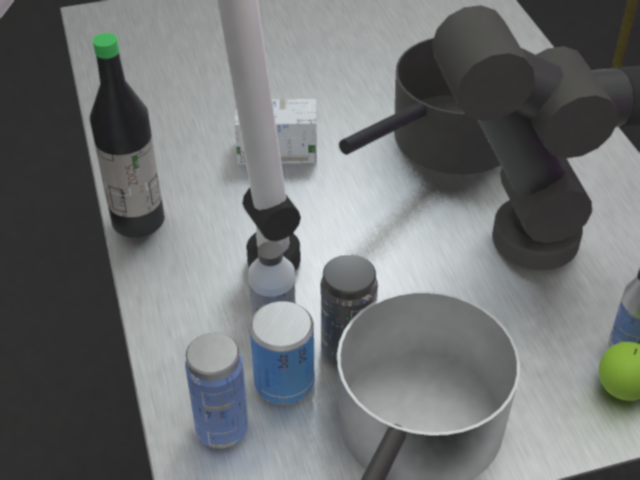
does the bottle seen at [271, 277] sit further than 1.9 m away from the lens
Write 1 for yes and 0 for no. Answer: 0
Can you measure the bottle seen at [271, 277] to the surface at [423, 331]? Answer: 0.20 m.
What's the depth to the jar seen at [344, 297]? Answer: 1.14 m.
What's the camera's distance to the pot seen at [425, 387]? Answer: 1.20 m.
If I'm looking through this camera, how far away is the surface at [423, 331]? Answer: 1.21 m.
I'm wondering how far the pot seen at [425, 387] is from the surface at [418, 103]. Answer: 0.43 m.
What's the straight distance from the surface at [567, 181] over to the jar seen at [344, 297]? Answer: 0.35 m.
